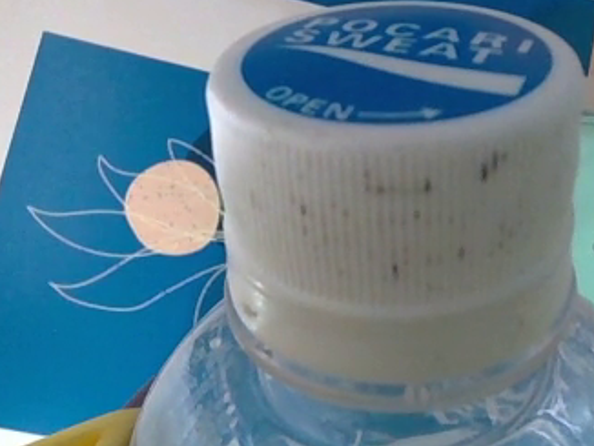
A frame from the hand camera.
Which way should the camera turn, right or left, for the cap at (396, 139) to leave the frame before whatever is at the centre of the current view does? left
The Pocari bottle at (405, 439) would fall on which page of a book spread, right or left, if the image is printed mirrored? left
